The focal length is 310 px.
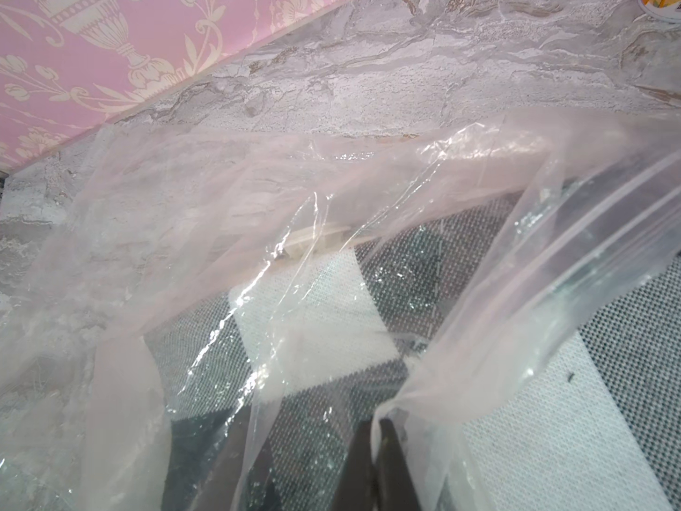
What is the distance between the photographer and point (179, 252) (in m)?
0.372

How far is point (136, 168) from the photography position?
1.454ft

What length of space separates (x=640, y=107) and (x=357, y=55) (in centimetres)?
29.6

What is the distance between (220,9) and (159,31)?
0.084 meters

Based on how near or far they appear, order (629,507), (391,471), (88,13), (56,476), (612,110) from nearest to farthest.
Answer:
1. (391,471)
2. (629,507)
3. (612,110)
4. (56,476)
5. (88,13)

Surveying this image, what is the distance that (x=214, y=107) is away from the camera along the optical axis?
434 millimetres

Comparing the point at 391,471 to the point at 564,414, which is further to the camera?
the point at 564,414

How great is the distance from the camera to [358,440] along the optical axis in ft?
0.268

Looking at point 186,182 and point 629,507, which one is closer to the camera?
point 629,507

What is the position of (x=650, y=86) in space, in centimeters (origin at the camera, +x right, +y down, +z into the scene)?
(27.8, -14.2, 25.0)

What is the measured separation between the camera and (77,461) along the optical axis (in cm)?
32.8

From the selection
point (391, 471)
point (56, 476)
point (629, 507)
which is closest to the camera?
point (391, 471)

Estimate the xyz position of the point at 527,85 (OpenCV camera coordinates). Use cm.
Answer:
(18.5, -15.7, 29.2)

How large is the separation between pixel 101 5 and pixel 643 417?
598 mm

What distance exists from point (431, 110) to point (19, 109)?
0.570 metres

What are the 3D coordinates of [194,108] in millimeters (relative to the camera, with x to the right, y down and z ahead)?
(-191, -184, 446)

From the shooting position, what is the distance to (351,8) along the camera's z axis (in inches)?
16.15

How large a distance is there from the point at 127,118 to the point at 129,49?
0.084 metres

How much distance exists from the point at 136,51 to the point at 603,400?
1.954ft

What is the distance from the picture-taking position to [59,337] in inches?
15.31

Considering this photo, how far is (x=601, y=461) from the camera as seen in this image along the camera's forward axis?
0.106m

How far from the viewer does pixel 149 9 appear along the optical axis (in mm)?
418
